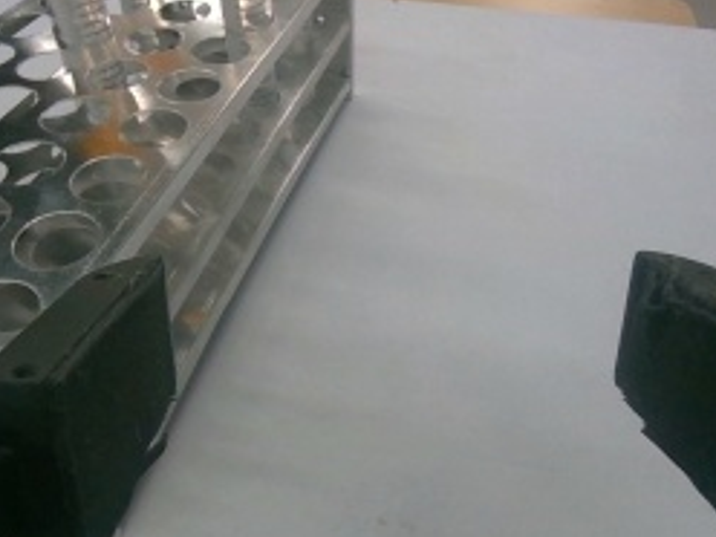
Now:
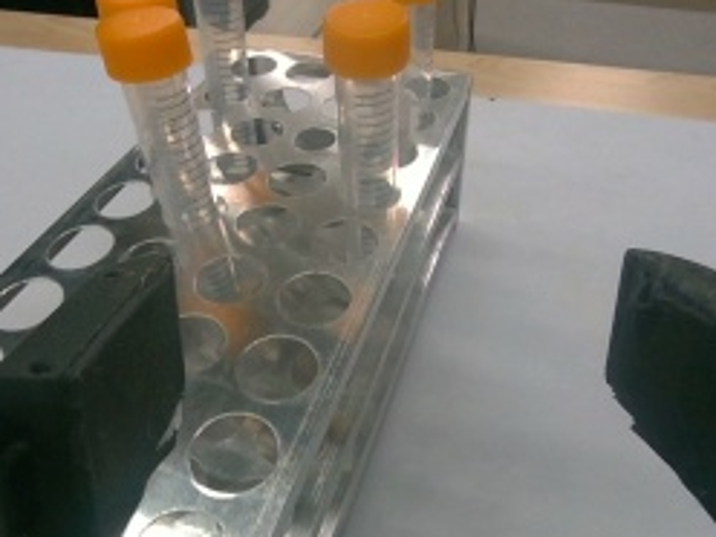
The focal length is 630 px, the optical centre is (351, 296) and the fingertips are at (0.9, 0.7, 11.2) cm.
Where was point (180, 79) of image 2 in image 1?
out of view
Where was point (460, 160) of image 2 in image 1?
[347, 28]
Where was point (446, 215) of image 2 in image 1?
[338, 83]
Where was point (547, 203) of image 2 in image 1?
[436, 80]
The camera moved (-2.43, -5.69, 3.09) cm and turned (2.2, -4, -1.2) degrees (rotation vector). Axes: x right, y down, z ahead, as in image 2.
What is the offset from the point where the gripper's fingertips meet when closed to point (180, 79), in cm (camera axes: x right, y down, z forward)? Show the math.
Same point in image 1: out of view, so can't triangulate
Depth by eye ≈ 15.5 cm
Right of the camera = (x - centre x) * depth / focal length = (180 - 351) * 15.5 / 630 = -4.2 cm
Down from the camera = (y - centre y) * depth / focal length = (79 - 296) * 15.5 / 630 = -5.3 cm
Offset = (right, down, depth) - fingertips = (-4.2, -5.3, 15.5) - (0.9, 0.7, 11.2) = (-5.1, -6.0, 4.3) cm
Would the fingertips close on that exact spot? no
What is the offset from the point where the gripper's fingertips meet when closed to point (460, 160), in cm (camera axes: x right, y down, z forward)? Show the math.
Same point in image 1: (347, 28)
Lens distortion: small
Corrected for the turn = (347, 28) rotated by (-2.2, 4, 1.2) degrees = (396, 56)
Disparity in y = 56 - 160 = -104 px
Pixels from centre = 56 - 296 = -240 px
Depth = (focal length * move down - pixels from centre * move ahead) / disparity = (630 * (-5.69) - (-240) * 3.09) / (-104) = (-3584.7 - (-741.6)) / (-104) = -2843.1 / (-104) = 27.3 cm
Right of the camera = (x - centre x) * depth / focal length = (460 - 351) * 27.3 / 630 = 4.7 cm
Down from the camera = (y - centre y) * depth / focal length = (160 - 296) * 27.3 / 630 = -5.9 cm
Offset = (right, down, depth) - fingertips = (4.7, -5.9, 27.3) - (0.9, 0.7, 11.2) = (3.8, -6.6, 16.1) cm
Would the fingertips close on that exact spot? no
